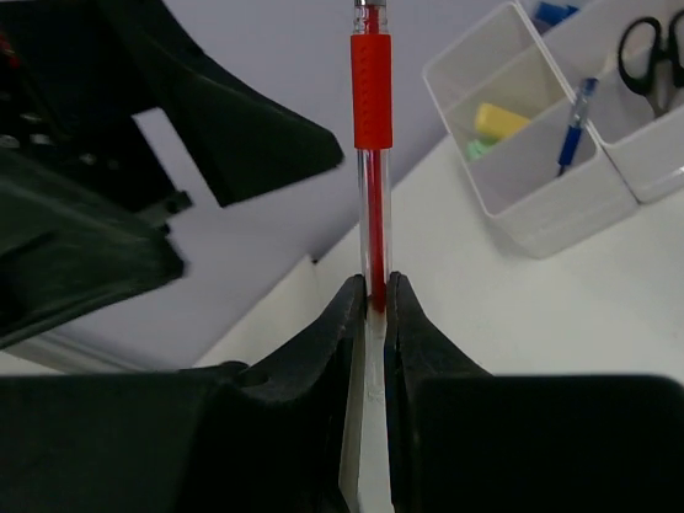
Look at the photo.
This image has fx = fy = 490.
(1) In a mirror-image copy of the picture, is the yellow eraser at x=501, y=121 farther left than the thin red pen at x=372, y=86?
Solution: yes
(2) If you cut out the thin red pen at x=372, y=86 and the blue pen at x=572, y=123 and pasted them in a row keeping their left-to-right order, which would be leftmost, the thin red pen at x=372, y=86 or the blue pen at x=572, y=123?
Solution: the thin red pen
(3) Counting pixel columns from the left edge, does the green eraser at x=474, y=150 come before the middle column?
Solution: no
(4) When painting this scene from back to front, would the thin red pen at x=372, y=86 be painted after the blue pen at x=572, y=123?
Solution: yes
